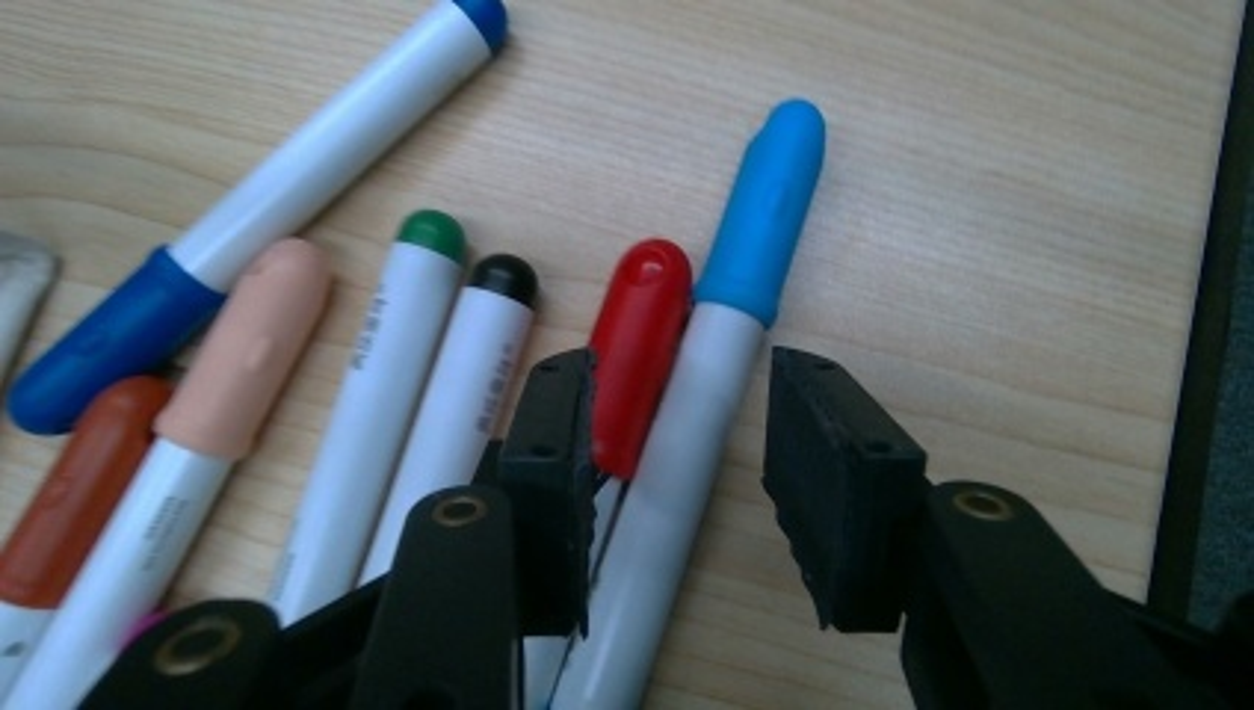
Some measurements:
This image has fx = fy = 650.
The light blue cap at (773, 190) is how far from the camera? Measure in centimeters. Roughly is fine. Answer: 13
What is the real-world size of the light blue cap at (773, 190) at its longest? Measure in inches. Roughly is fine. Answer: 2
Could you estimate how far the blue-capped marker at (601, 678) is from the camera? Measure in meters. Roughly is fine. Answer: 0.12
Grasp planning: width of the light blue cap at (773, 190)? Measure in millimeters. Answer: 15
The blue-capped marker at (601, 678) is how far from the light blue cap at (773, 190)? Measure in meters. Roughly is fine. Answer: 0.10
